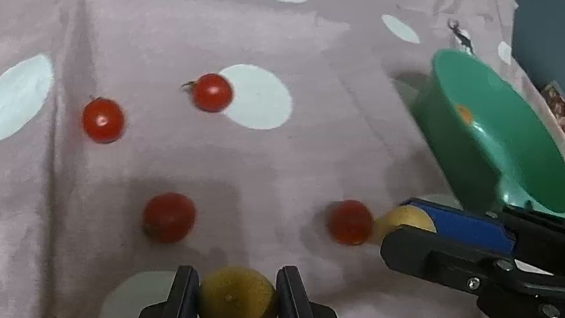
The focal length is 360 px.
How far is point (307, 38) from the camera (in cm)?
32.6
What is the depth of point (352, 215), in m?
0.216
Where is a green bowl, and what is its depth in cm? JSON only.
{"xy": [508, 148], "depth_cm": 33.7}
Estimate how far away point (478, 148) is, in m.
0.214
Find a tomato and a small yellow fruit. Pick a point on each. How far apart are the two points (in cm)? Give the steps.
Tomato: pixel (170, 216), depth ≈ 18.4 cm
Small yellow fruit: pixel (237, 301), depth ≈ 10.5 cm
Gap across the image ≈ 4.0 cm
Depth gap = 18.4 − 10.5 = 7.9 cm
Distance = √(gap across the image² + depth gap²) = √(4.0² + 7.9²) = 8.9 cm
